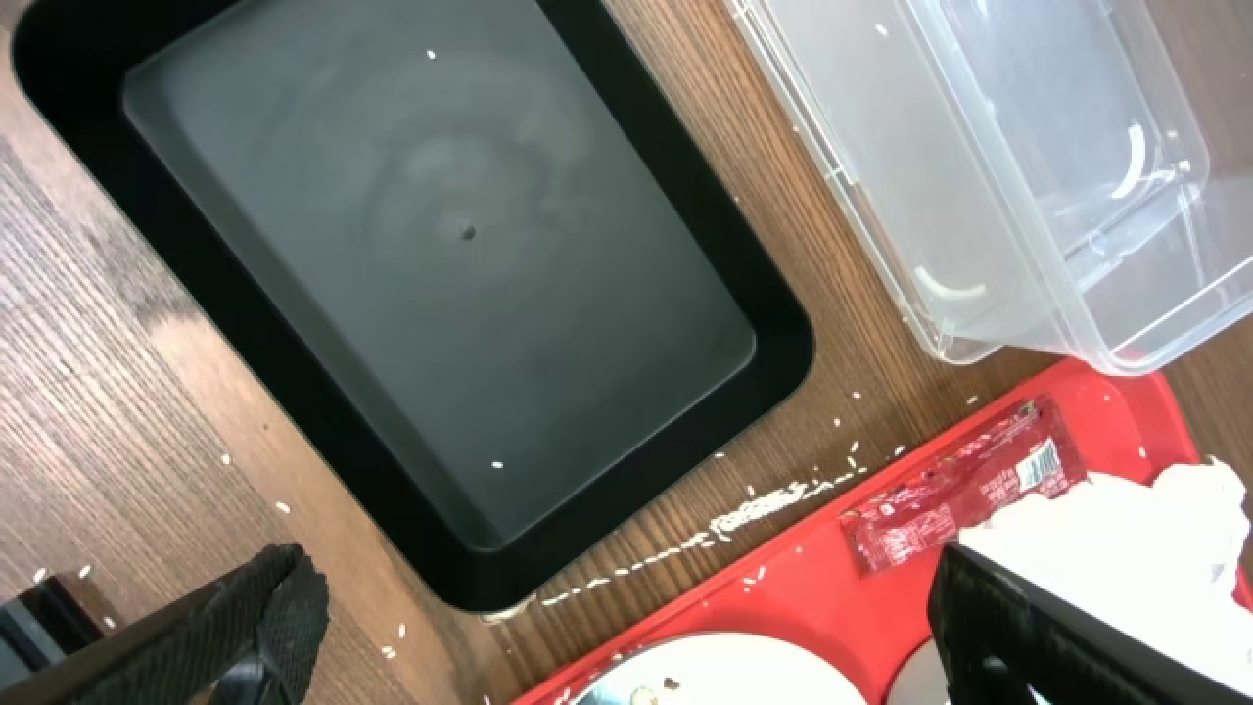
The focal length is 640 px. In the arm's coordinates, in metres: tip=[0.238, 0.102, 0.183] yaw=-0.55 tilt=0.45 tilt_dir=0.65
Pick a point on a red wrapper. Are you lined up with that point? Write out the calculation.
Red wrapper: pixel (962, 498)
Spot straight below the gripper: (549, 410)
Error right in the picture ≈ 0.201 m
Error up in the picture ≈ -0.043 m
Picture right, in the arm's axes = (cos(yaw), sin(yaw)) = (cos(-0.55), sin(-0.55)) = (0.853, -0.523)
Picture up, in the arm's axes = (-sin(yaw), cos(yaw)) = (0.523, 0.853)
Move = error right × picture right + error up × picture up = 0.201 × (0.853, -0.523) + (-0.043) × (0.523, 0.853) = (0.149, -0.142) m
Goal = tip + move = (0.238, 0.102) + (0.149, -0.142) = (0.387, -0.040) m
Distance to move = √(0.149² + (-0.142)²) = 0.206 m
Lined up (within 0.02 m)? 0.206 ≥ 0.02, so no
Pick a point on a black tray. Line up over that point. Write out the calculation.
Black tray: pixel (470, 275)
Spot straight below the gripper: (549, 410)
Error right in the picture ≈ -0.036 m
Error up in the picture ≈ 0.060 m
Picture right, in the arm's axes = (cos(yaw), sin(yaw)) = (cos(-0.55), sin(-0.55)) = (0.853, -0.523)
Picture up, in the arm's axes = (-sin(yaw), cos(yaw)) = (0.523, 0.853)
Move = error right × picture right + error up × picture up = -0.036 × (0.853, -0.523) + 0.060 × (0.523, 0.853) = (0.001, 0.070) m
Goal = tip + move = (0.238, 0.102) + (0.001, 0.070) = (0.239, 0.172) m
Distance to move = √(0.001² + 0.070²) = 0.070 m
Lined up already (within 0.02 m)? 0.070 ≥ 0.02, so no
